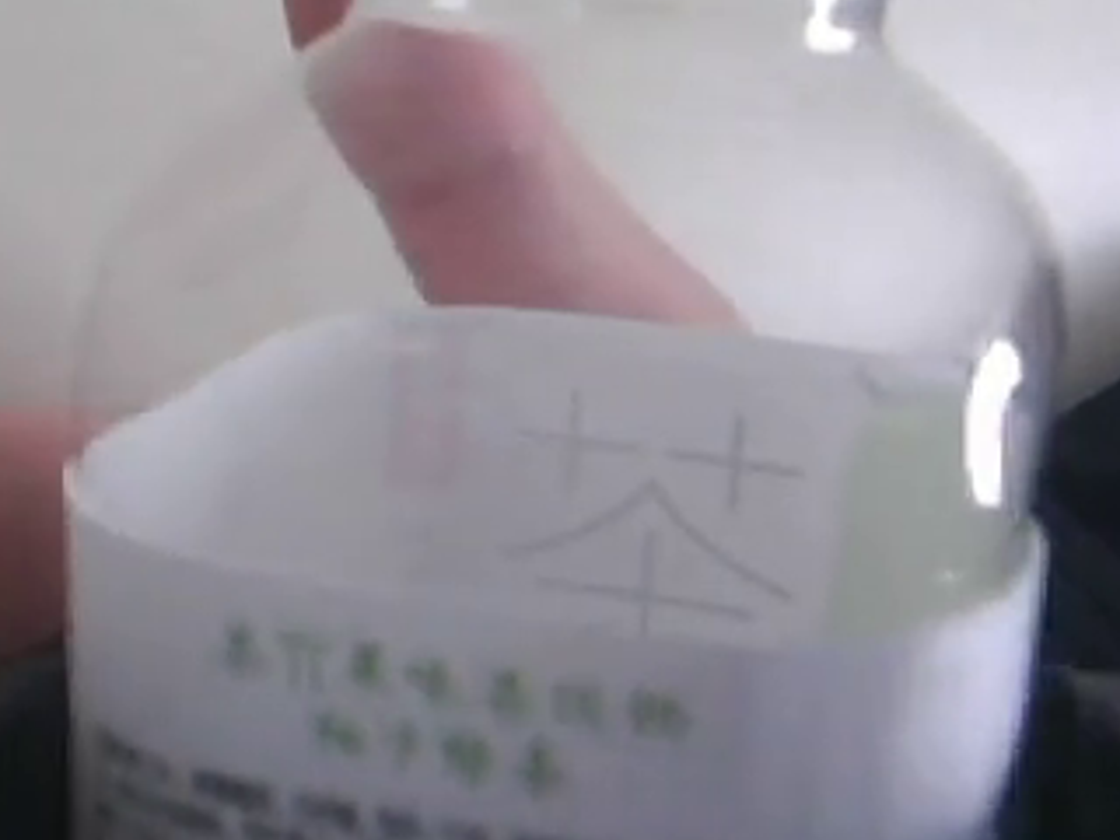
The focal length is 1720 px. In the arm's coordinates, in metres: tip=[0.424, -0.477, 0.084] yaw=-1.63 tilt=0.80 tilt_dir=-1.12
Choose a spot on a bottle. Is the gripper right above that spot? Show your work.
Bottle: pixel (568, 729)
Spot straight below the gripper: (584, 794)
Error right in the image ≈ -0.021 m
Error up in the image ≈ 0.011 m
Image right, in the arm's axes = (cos(yaw), sin(yaw)) = (cos(-1.63), sin(-1.63)) = (-0.059, -0.998)
Image up, in the arm's axes = (-sin(yaw), cos(yaw)) = (0.998, -0.059)
Move = error right × image right + error up × image up = -0.021 × (-0.059, -0.998) + 0.011 × (0.998, -0.059) = (0.012, 0.020) m
Target = tip + move = (0.424, -0.477) + (0.012, 0.020) = (0.436, -0.457) m
Distance to move = √(0.012² + 0.020²) = 0.023 m
Lined up (within 0.02 m)? 0.023 ≥ 0.02, so no
